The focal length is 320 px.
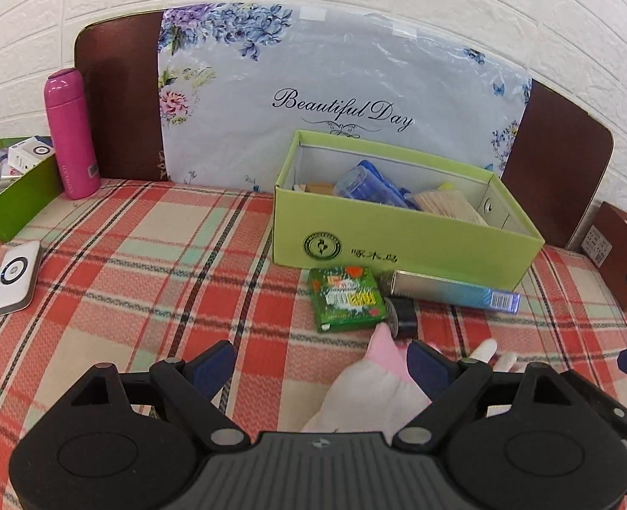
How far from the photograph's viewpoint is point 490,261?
0.287 m

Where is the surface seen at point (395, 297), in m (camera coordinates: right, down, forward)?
(0.073, 0.037, 0.275)

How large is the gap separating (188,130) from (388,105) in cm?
26.1

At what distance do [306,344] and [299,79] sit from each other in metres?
0.294

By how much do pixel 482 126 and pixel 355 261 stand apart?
0.837 ft

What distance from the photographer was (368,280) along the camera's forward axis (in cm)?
29.1

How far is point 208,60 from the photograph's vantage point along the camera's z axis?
320 mm

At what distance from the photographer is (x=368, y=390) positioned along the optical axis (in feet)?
0.660

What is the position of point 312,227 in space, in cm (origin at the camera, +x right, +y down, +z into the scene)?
(-0.1, -2.4, 28.3)

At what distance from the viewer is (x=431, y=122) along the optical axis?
35.7 cm

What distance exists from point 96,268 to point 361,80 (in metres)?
0.362

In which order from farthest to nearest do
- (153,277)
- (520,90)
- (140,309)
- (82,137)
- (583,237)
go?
(583,237) → (82,137) → (520,90) → (153,277) → (140,309)

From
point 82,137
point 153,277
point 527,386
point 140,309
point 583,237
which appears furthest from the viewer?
point 583,237

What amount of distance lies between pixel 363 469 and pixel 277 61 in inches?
15.19

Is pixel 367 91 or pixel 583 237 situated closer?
pixel 367 91

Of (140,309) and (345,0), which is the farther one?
(345,0)

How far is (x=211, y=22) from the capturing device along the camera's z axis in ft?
0.955

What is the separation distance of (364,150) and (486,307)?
238 mm

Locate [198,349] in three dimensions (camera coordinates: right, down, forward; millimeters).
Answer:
(-93, 75, 237)

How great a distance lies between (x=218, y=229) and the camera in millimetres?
349

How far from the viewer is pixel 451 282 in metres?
0.276

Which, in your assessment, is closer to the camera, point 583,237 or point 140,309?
point 140,309

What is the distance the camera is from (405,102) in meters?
0.345
